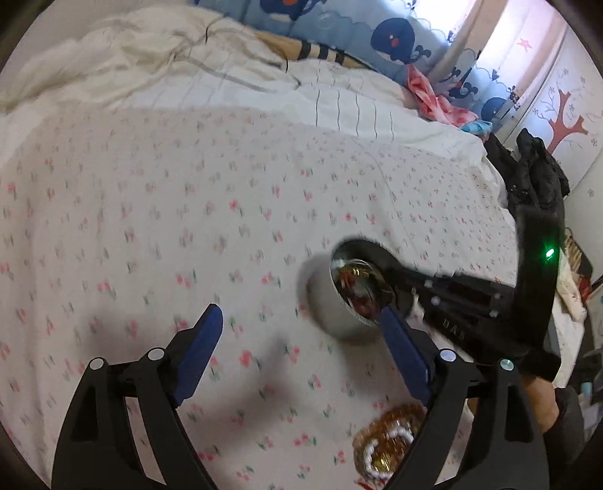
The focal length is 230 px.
Ranking pixel (422, 377) and pixel (374, 125) by distance from the camera, which comes out farther?
Answer:
I think pixel (374, 125).
What's the distance from my viewpoint to pixel (329, 123)?
Answer:
Roughly 47 centimeters from the viewpoint.
please estimate depth for pixel (268, 210)
Answer:
26 centimeters from the camera.
Guess how far pixel (180, 226) is from the lens.
Answer:
Pixel (180, 226) sits about 20 centimeters away.
Check if pixel (194, 361) is closer to camera than pixel (176, 233). Reply YES or NO.
Answer:
YES
how far is it pixel (329, 123) to pixel (194, 361)
Answer:
About 52 centimeters, straight-line.
Give me the direct distance from pixel (180, 226) to pixel (268, 210).
Answer:
About 10 centimeters.
How far off is pixel (374, 125) from pixel (422, 377)?
Answer:
Somewhere around 59 centimeters.
